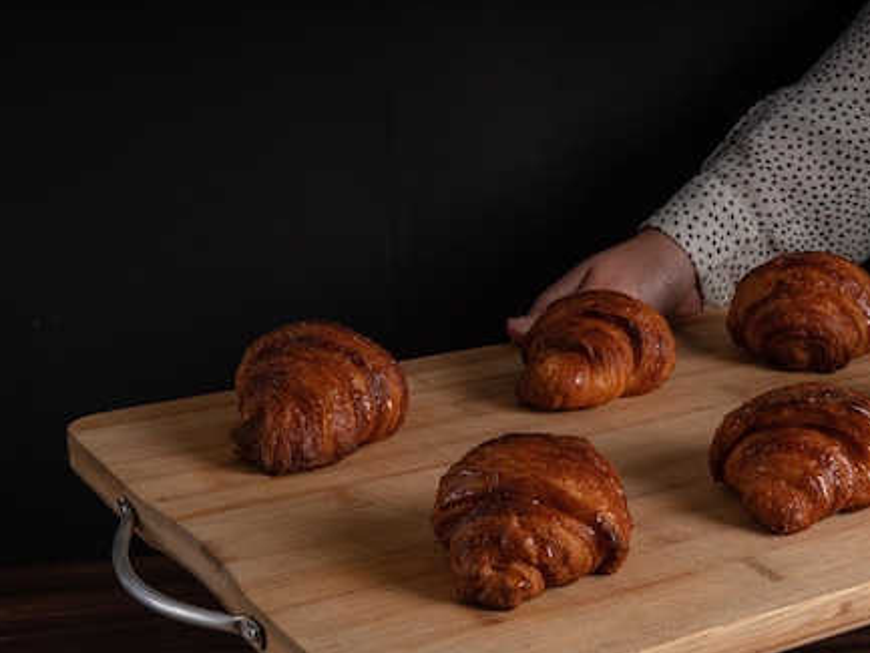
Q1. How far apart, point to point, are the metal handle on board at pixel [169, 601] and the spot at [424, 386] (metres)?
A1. The estimated distance from the spot at [424, 386] to the metal handle on board at pixel [169, 601] is 0.30 metres.

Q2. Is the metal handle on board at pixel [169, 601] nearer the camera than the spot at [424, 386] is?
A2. Yes.

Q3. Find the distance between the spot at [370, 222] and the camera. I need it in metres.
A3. The distance between the lens and the spot at [370, 222] is 1.66 metres.

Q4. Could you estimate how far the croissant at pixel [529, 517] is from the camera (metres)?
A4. From where the picture was taken, the croissant at pixel [529, 517] is about 1.13 metres away.

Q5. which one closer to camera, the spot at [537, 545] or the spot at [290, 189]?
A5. Of the spot at [537, 545] and the spot at [290, 189], nearest the camera position is the spot at [537, 545].

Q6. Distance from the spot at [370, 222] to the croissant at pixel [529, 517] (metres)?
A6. The distance of the croissant at pixel [529, 517] from the spot at [370, 222] is about 0.57 metres.

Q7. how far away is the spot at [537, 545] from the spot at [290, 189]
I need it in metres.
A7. As the crow flies, the spot at [290, 189] to the spot at [537, 545] is 0.58 metres.

